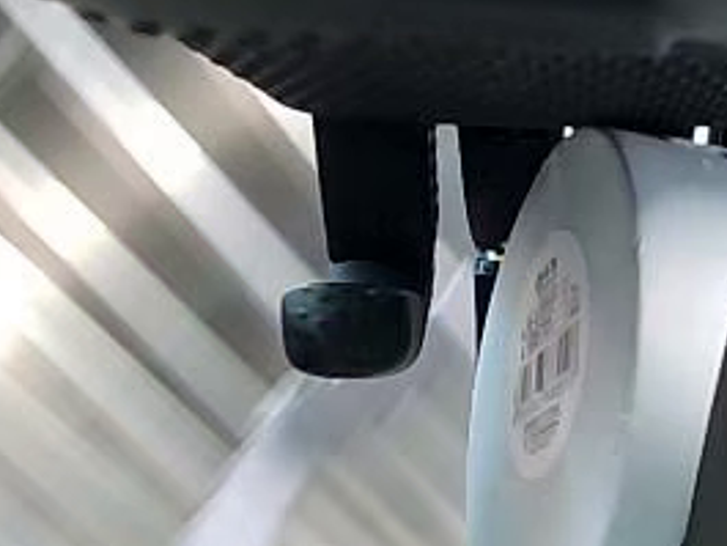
Operator: what is distance of the spot at (695, 215) to the camera
(in mm) Digits only.
Robot: 74
Operator: Tell me which of the spot at (314, 100) and the spot at (651, 503) sits nearer to the lens.
Robot: spot at (651, 503)
Operator: Less than 200 millimetres from the camera: is that where the spot at (643, 116) is? True or false?
Robot: true
Operator: What is the depth value of the spot at (654, 58)? (in mm) Digits only.
Robot: 67
